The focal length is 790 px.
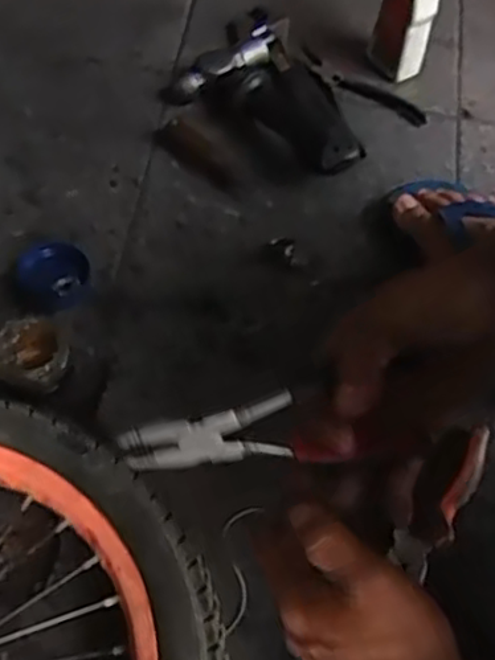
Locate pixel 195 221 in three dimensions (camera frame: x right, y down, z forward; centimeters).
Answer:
(-4.9, -9.7, 74.0)

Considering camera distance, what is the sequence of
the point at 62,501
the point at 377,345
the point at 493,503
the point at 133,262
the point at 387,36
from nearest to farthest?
the point at 377,345 → the point at 62,501 → the point at 493,503 → the point at 133,262 → the point at 387,36

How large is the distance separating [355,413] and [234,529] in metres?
0.216

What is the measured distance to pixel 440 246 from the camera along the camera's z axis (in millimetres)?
685

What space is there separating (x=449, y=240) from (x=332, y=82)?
0.852 ft

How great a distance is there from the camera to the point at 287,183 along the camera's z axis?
77.0 centimetres

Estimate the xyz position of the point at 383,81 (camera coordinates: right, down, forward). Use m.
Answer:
(0.140, -0.255, 0.864)

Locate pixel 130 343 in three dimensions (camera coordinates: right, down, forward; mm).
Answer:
(-98, 12, 659)

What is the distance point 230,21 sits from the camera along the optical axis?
2.935 feet

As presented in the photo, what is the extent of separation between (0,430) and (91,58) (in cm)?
48.8

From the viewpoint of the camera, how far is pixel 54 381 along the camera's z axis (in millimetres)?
600

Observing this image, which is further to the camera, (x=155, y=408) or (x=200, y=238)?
(x=200, y=238)

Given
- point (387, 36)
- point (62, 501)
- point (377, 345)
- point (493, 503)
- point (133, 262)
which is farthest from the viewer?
point (387, 36)

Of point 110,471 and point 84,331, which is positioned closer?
point 110,471

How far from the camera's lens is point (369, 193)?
773mm

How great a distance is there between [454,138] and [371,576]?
57.1 cm

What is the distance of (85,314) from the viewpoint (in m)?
0.665

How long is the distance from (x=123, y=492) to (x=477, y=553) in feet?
0.902

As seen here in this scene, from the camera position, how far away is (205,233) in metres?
0.733

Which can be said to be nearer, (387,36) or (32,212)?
(32,212)

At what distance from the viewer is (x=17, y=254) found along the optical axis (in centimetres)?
69.1

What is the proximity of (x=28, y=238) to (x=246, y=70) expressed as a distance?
0.281 meters

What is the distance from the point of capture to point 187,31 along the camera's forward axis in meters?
0.890
